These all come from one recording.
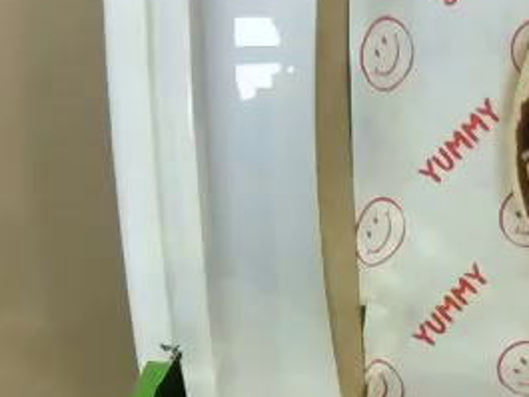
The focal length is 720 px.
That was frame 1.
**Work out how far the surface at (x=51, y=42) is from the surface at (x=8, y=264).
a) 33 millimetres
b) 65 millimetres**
b) 65 millimetres

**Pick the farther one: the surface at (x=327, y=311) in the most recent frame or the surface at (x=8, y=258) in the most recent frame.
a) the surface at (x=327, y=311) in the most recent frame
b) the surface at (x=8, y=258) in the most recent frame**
b) the surface at (x=8, y=258) in the most recent frame

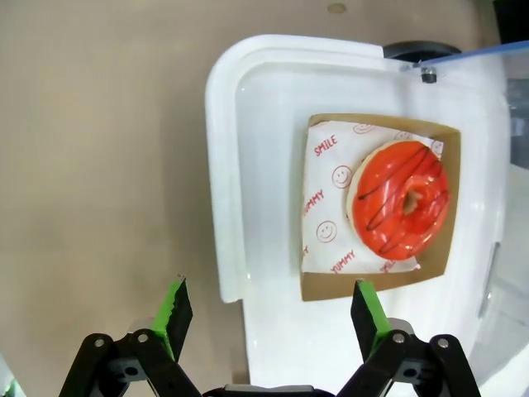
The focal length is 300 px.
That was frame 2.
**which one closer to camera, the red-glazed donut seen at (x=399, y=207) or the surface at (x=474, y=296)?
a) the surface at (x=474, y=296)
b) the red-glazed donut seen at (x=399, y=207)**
b) the red-glazed donut seen at (x=399, y=207)

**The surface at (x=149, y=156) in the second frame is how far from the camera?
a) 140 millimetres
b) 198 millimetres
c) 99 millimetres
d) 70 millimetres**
b) 198 millimetres

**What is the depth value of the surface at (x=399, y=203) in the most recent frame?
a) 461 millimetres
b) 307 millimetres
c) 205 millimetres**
c) 205 millimetres

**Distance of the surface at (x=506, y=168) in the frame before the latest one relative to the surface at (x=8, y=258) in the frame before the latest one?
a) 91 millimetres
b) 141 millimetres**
b) 141 millimetres

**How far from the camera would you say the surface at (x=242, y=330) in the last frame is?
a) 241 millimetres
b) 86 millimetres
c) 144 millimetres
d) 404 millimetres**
a) 241 millimetres

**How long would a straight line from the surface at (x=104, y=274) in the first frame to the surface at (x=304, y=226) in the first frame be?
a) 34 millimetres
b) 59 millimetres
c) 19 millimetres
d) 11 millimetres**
b) 59 millimetres

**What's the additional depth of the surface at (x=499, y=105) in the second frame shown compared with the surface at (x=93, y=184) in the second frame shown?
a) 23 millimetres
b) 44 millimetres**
b) 44 millimetres

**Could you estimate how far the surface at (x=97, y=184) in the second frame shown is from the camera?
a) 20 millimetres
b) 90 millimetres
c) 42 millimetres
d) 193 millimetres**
d) 193 millimetres

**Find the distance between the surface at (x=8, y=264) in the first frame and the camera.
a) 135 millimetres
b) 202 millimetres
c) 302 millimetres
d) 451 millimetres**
b) 202 millimetres

